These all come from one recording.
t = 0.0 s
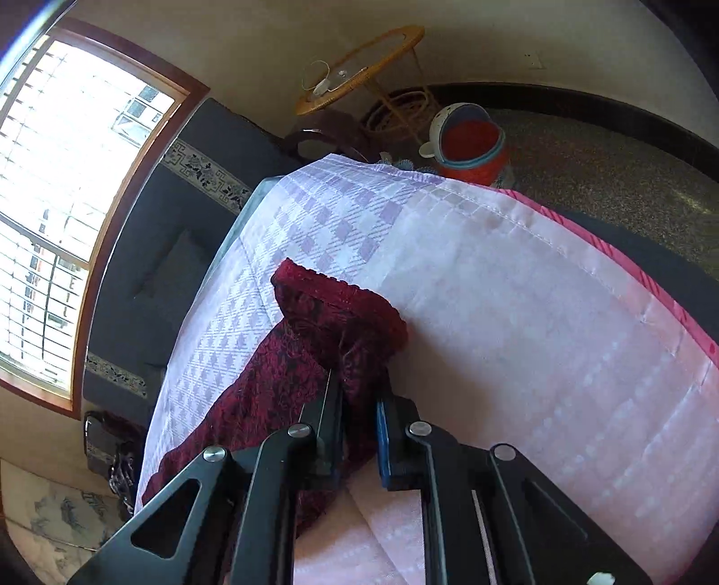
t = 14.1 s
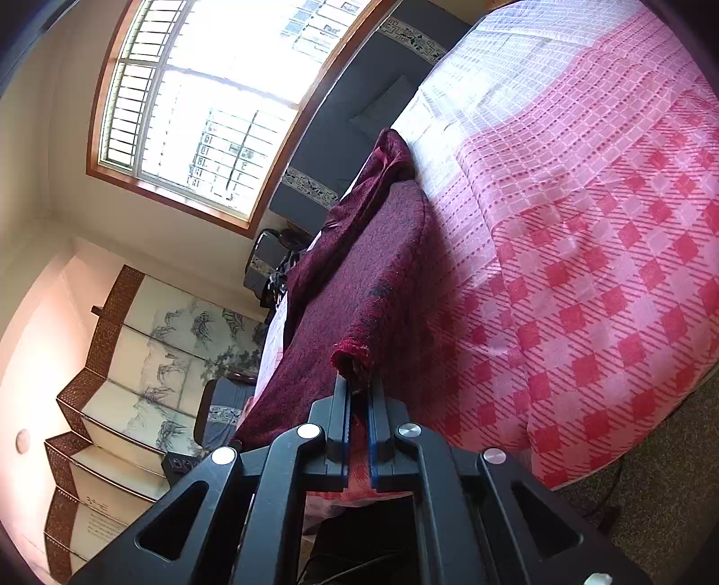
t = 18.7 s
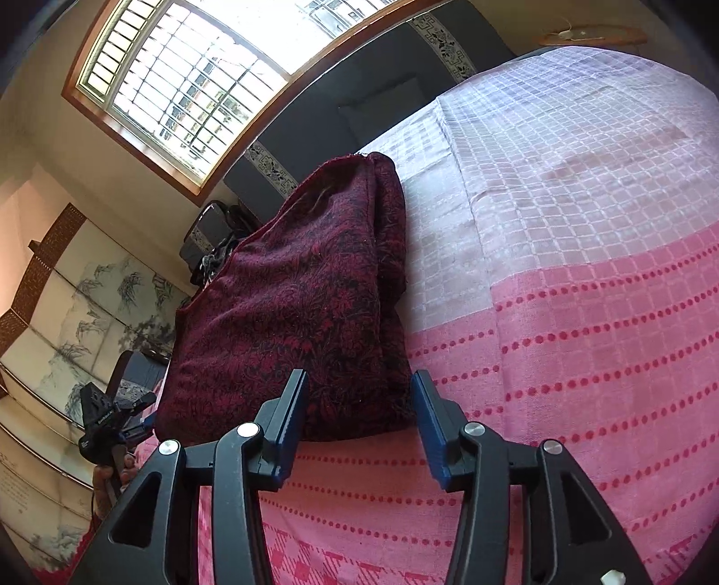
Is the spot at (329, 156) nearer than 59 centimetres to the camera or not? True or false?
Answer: False.
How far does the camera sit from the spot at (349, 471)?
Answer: 13.0 centimetres.
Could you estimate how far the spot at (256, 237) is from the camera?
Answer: 29.4 centimetres.
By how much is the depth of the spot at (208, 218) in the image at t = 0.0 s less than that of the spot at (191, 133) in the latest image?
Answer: 44.8 centimetres.
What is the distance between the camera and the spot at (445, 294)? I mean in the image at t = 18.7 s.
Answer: 15.8 centimetres.
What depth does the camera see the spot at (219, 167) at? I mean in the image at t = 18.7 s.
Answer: 133.6 centimetres.
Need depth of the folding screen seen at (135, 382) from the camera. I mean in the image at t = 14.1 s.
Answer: 157.2 centimetres.
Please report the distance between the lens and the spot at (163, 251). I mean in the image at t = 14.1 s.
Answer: 189.0 centimetres.
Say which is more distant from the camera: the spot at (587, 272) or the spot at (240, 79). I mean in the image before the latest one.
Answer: The spot at (240, 79).
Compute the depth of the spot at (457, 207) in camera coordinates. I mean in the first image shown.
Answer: 11.1 centimetres.
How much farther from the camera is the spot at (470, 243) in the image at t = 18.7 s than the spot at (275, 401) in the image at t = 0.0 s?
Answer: 3.1 centimetres.
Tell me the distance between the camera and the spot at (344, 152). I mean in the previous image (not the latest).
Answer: 125.9 centimetres.
